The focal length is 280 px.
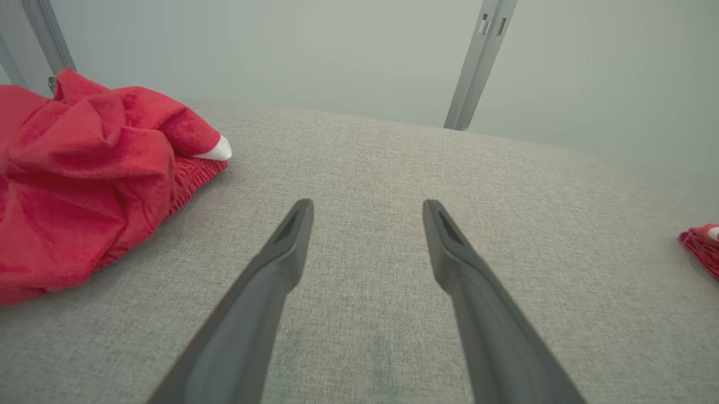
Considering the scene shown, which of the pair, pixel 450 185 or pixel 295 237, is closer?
pixel 295 237

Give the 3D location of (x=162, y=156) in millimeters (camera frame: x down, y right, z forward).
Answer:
(-22, -114, 157)

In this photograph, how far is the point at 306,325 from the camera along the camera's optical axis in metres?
0.15

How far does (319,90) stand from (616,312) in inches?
26.25

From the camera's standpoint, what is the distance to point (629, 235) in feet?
0.79

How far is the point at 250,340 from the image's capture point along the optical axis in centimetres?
6.2

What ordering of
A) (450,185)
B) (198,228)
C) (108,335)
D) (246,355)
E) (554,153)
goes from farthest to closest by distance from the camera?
(554,153) > (450,185) > (198,228) > (108,335) > (246,355)

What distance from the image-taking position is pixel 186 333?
0.475ft

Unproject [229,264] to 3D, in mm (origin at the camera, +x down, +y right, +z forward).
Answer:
(46, -84, 177)

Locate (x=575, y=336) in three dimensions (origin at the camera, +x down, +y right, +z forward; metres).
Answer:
(0.089, 0.134, 0.164)

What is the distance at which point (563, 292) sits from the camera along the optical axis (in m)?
0.19

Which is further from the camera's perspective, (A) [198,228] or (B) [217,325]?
(A) [198,228]

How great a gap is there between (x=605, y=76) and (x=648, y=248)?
0.61 meters

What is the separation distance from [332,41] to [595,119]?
2.276ft

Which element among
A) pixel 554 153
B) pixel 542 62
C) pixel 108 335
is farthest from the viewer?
pixel 542 62

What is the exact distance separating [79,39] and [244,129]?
0.70m

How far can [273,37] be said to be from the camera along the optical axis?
0.62 m

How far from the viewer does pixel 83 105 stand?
0.434 feet

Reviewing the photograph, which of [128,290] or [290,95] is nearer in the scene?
[128,290]

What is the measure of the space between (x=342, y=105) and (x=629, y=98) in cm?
71.7

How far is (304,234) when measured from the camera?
0.302ft

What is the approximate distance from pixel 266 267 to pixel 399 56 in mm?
656

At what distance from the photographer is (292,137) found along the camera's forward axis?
1.029 feet
